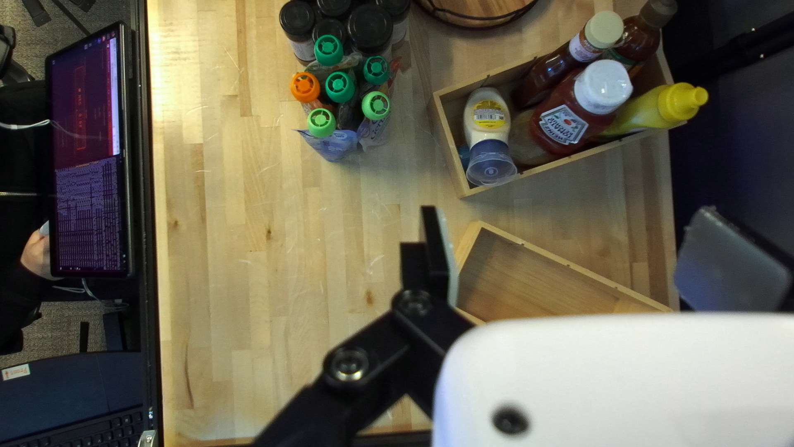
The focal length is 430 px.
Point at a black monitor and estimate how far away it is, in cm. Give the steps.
Position in the image: (86, 157)
Endpoints: (86, 39), (91, 276)
Size in pixels = sqrt((91 - 86)^2 + (276 - 39)^2) = 237 px
True size ≈ 35.3 cm
Distance = focal length * true size / size in pixels = 430 * 35.3 / 237 = 64.0 cm
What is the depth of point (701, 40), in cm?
77.4
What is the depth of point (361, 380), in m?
0.091
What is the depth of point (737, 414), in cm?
6.3
